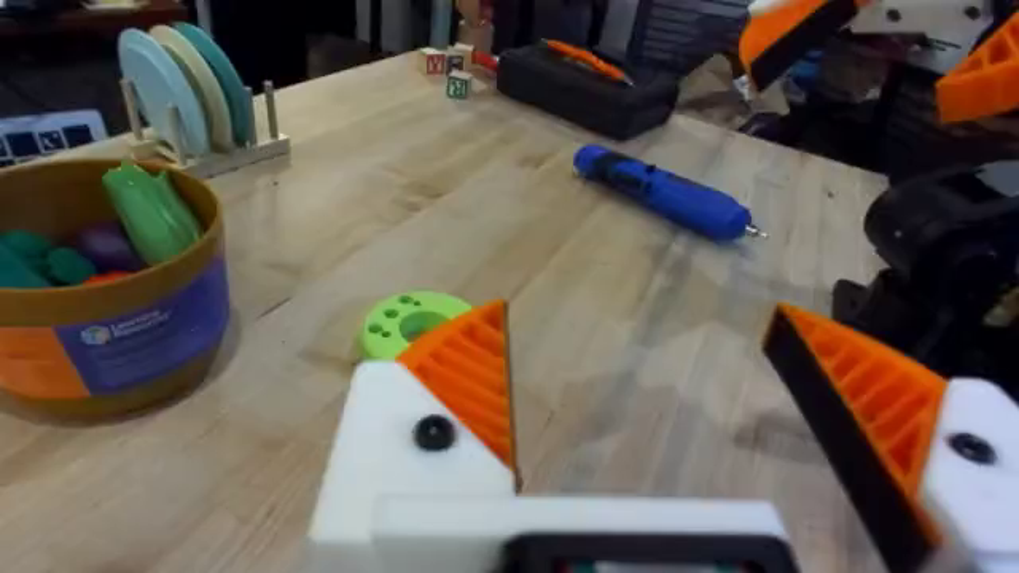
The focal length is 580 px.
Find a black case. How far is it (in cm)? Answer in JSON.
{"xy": [613, 109], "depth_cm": 77.5}
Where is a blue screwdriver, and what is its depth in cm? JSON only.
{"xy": [694, 206], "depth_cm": 59.2}
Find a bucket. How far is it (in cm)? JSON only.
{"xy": [107, 343], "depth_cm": 28.6}
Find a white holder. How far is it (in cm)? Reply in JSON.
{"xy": [164, 148], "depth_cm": 56.0}
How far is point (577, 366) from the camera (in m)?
0.419
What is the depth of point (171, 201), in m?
0.346
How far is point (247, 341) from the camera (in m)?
0.387
